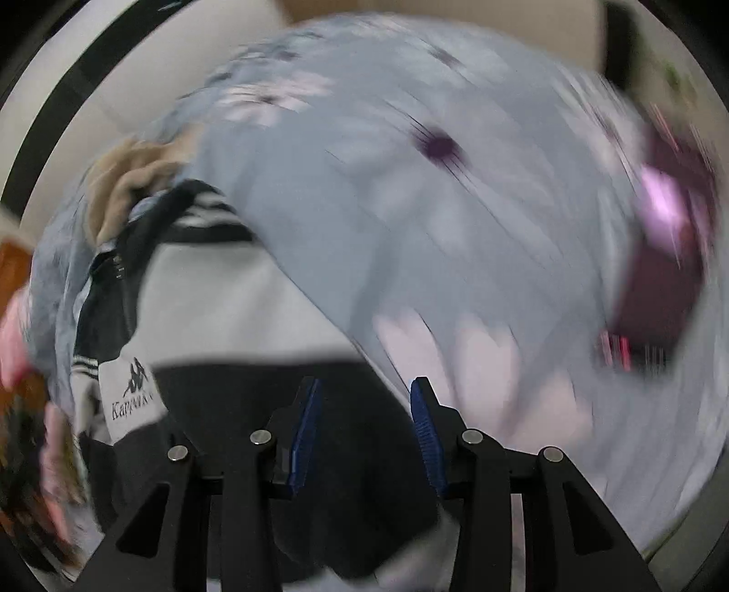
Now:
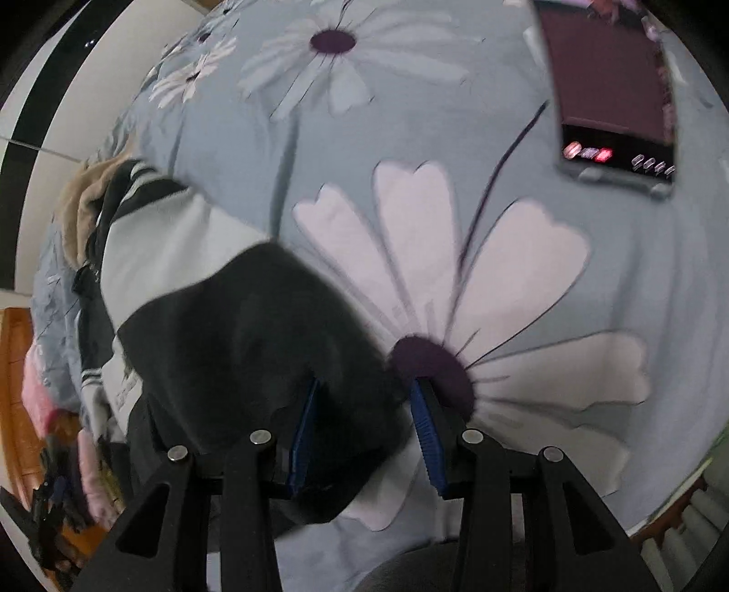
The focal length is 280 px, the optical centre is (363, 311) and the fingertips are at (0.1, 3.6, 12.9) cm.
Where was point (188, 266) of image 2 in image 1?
[253, 335]
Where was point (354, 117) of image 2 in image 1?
[452, 254]
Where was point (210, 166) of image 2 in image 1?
[286, 228]
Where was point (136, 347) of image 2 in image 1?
[179, 393]
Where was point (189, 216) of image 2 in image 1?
[258, 277]
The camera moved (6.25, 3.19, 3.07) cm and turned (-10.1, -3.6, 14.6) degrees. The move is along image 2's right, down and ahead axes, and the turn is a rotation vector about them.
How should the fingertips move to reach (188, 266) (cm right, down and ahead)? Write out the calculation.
In image 1: (253, 335)
Lens distortion: too large to triangulate
Depth by eye ≈ 20.4 cm
Right of the camera ≈ -14.9 cm
Down from the camera ≈ -3.8 cm
From the fingertips = (right, down, depth) − fingertips = (-14.9, -3.8, 20.4) − (0.1, 3.6, 12.9) = (-15.0, -7.4, 7.5) cm
Between the fingers? no
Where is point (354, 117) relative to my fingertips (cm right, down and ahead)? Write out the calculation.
In image 1: (452, 254)
Lens distortion: significant, but it mostly cancels in the depth
Corrected for the turn = (452, 254) rotated by (10.1, 3.6, -14.6) degrees = (452, 173)
Shift in x = 452 − 354 = 98 px
Pixels from centre = 452 − 363 = 89 px
Depth = (focal length × move right − pixels from centre × move ahead) / shift = (280 × 6.25 − 89 × 3.07) / 98 = (1750 − 273.23) / 98 = 1476.77 / 98 = 15.1 cm
Right of the camera ≈ -0.5 cm
Down from the camera ≈ -12.7 cm
From the fingertips = (right, down, depth) − fingertips = (-0.5, -12.7, 15.1) − (0.1, 3.6, 12.9) = (-0.6, -16.3, 2.2) cm
Between the fingers? no
